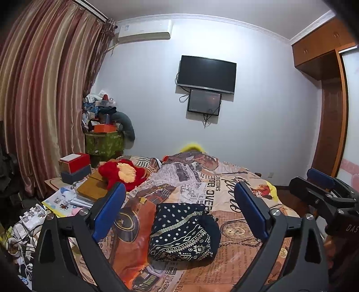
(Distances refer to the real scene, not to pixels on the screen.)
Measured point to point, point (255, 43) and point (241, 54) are 0.37 metres apart.
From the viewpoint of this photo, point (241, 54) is 1.47 metres away.
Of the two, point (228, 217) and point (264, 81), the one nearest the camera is point (228, 217).
